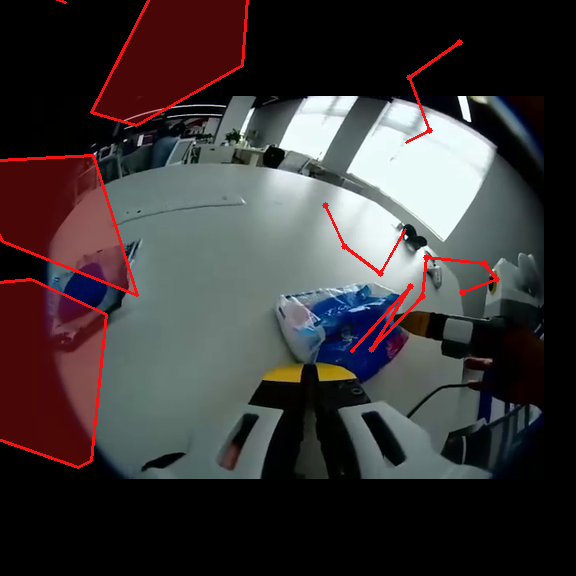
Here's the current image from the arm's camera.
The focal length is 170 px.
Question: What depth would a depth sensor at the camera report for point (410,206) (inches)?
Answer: The scene depth at point (410,206) is 66.5 inches.

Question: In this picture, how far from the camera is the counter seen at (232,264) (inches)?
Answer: The estimated depth of the counter seen at (232,264) from the camera is 7.5 inches.

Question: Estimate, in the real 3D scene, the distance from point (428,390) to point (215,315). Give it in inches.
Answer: The 3D distance between point (428,390) and point (215,315) comes to 11.6 inches.

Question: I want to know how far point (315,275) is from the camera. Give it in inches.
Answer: From the look of it, point (315,275) is 9.3 inches from the camera.

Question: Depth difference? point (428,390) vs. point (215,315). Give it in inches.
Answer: The distance from the camera to point (428,390) exceeds that to point (215,315) by 1.1 inches.

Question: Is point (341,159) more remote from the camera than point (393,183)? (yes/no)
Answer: Yes

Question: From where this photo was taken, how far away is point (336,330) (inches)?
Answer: Seen from the camera, point (336,330) lies at a depth of 5.3 inches.

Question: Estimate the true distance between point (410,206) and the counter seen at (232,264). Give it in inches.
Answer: Between point (410,206) and the counter seen at (232,264), the distance is 93.5 inches.

